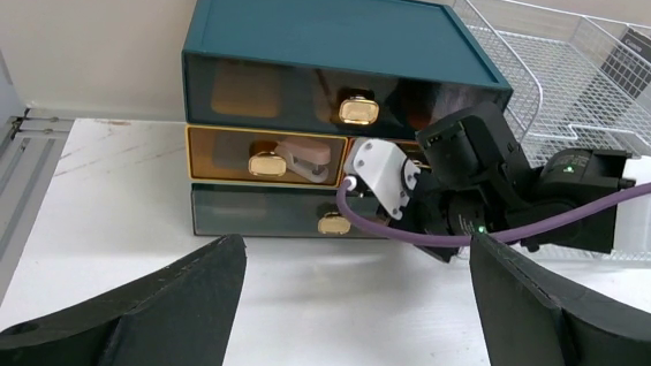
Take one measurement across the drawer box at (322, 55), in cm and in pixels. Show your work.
Real size ≈ 31.7 cm
Endpoints: (185, 44), (498, 70)
Apparent size = √((498 − 185)² + (70 − 44)²) = 314 px
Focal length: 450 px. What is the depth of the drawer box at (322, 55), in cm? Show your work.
Depth = focal length × real size / apparent size = 450 × 31.7 / 314 = 45.4 cm
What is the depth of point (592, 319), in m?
0.075
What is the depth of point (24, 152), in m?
0.601
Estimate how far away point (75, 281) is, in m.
0.458
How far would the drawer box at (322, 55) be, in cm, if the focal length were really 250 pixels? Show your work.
Depth = focal length × real size / apparent size = 250 × 31.7 / 314 = 25.2 cm
